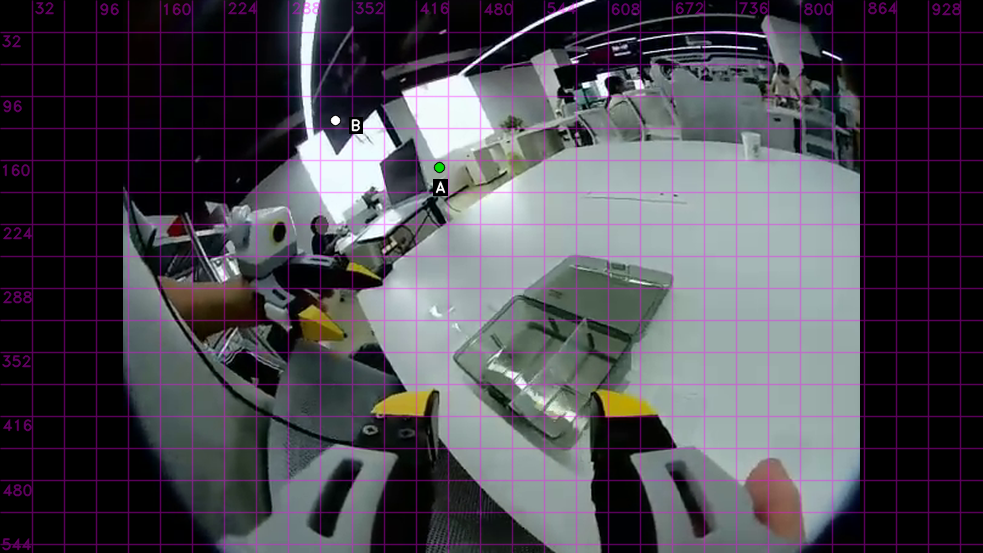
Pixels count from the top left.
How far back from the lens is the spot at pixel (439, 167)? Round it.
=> 464 centimeters
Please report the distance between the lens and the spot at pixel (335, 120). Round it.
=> 82 centimeters
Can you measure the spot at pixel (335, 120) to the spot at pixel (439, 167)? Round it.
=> 410 centimeters
